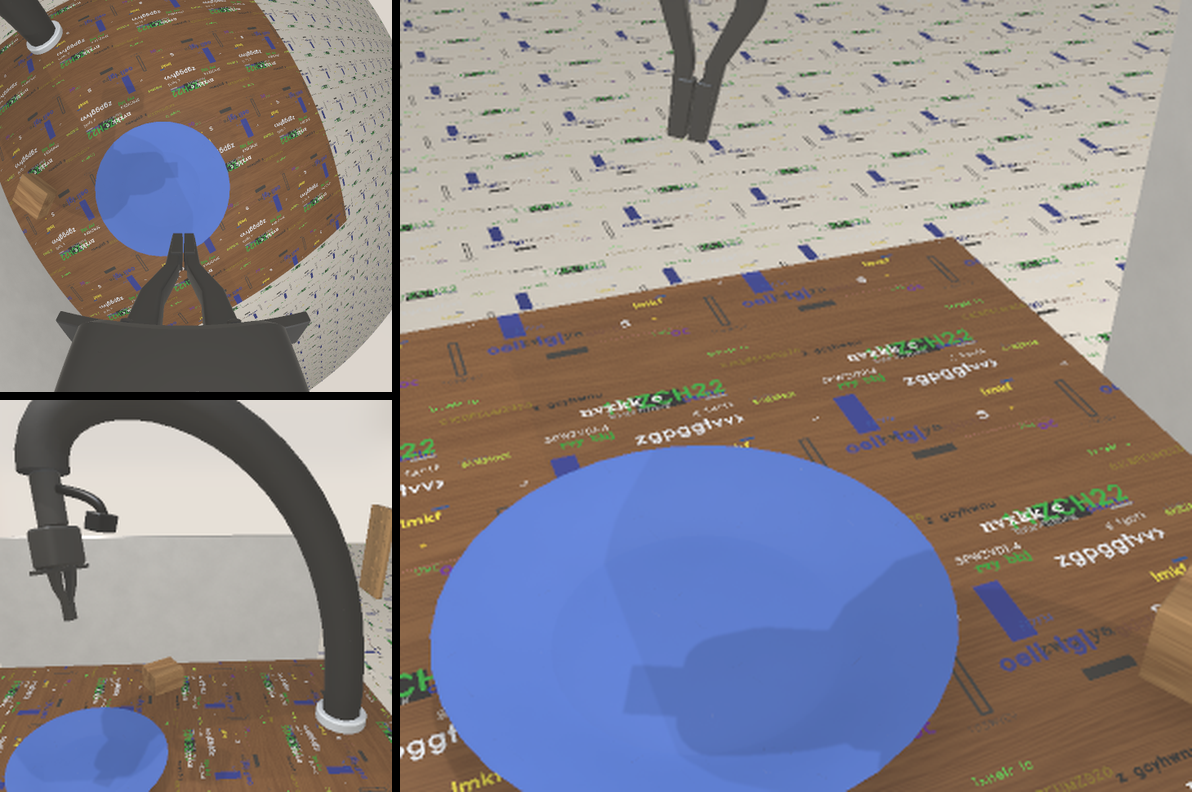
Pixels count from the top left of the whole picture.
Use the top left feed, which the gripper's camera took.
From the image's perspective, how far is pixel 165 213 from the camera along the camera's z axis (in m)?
0.378

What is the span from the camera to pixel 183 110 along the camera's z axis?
1.192ft

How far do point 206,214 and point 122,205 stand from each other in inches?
6.30

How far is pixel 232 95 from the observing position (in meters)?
0.379

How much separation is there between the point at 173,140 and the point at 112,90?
158 mm

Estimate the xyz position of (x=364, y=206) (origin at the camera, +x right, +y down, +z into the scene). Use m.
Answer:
(1.656, 0.108, 1.497)

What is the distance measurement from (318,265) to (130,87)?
5.854 feet

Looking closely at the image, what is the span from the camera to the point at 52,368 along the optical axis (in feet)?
0.970

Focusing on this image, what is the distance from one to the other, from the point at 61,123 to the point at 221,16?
437 millimetres

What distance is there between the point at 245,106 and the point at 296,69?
8.27 inches

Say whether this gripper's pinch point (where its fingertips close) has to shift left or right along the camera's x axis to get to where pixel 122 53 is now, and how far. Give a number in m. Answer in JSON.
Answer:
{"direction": "left", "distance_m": 0.141}

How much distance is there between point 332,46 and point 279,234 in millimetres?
1988

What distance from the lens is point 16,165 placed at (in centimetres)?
30.0

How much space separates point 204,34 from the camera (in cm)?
34.7

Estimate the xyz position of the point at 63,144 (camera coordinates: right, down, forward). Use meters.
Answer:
(-0.253, -0.100, 0.322)

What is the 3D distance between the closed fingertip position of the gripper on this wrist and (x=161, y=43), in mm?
407

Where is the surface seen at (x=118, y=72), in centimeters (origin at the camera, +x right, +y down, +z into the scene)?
(-15.3, -24.3, 32.5)

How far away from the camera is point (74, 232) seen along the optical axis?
0.347 meters

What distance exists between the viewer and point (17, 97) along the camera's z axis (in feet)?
0.909

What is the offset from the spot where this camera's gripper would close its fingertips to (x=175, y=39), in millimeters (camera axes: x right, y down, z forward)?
(-34, -361, 209)

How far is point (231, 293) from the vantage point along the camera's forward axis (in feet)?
1.443
